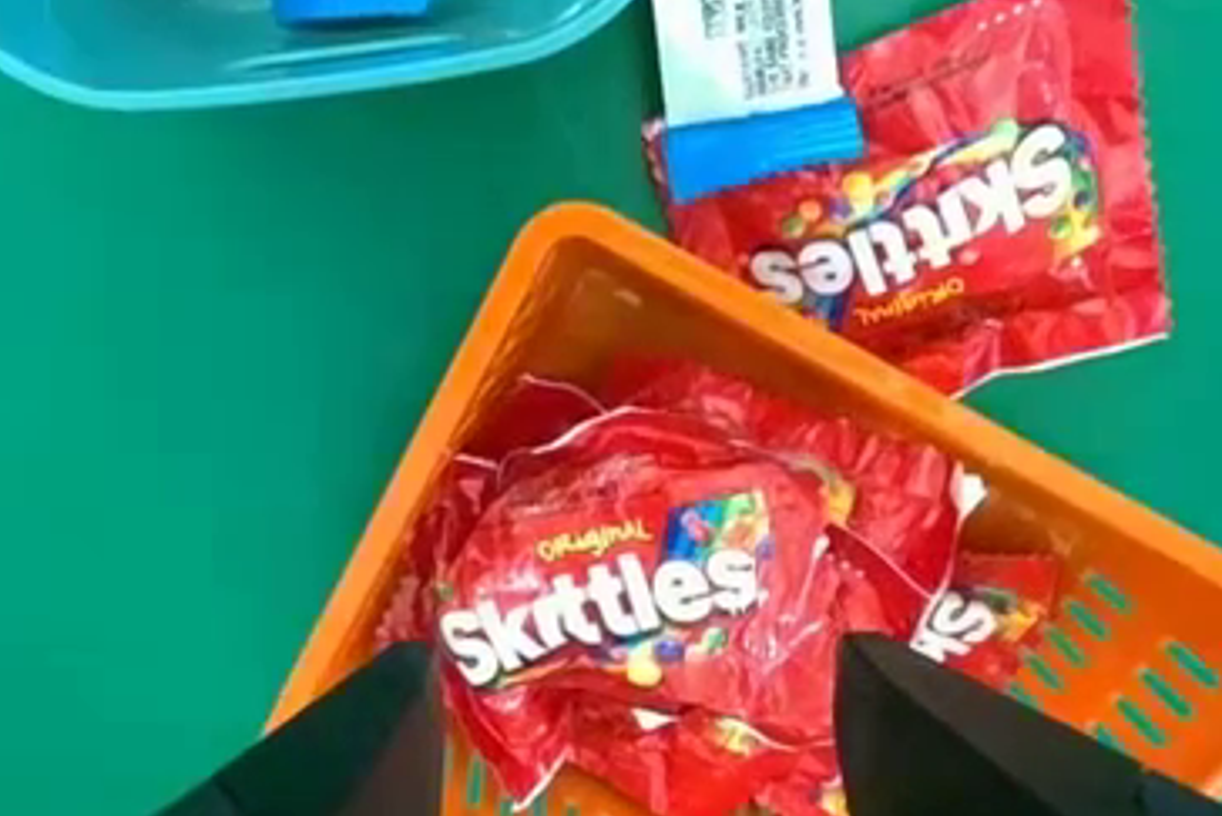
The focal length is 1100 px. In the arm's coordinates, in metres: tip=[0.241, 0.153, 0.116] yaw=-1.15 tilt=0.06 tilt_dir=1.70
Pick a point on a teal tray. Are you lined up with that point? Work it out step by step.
Teal tray: at (82, 35)
Where the gripper would land: (620, 474)
Error right in the picture ~ -0.080 m
Error up in the picture ~ 0.066 m
Picture right, in the arm's axes = (cos(yaw), sin(yaw)) = (cos(-1.15), sin(-1.15)) = (0.408, -0.913)
Picture up, in the arm's axes = (-sin(yaw), cos(yaw)) = (0.913, 0.408)
Move = error right * picture right + error up * picture up = -0.080 * (0.408, -0.913) + 0.066 * (0.913, 0.408) = (0.028, 0.100) m
Goal = tip + move = (0.241, 0.153) + (0.028, 0.100) = (0.269, 0.253) m
Length of the move = sqrt(0.028**2 + 0.100**2) = 0.104 m
Lined up (within 0.02 m)? 0.104 >= 0.02, so no
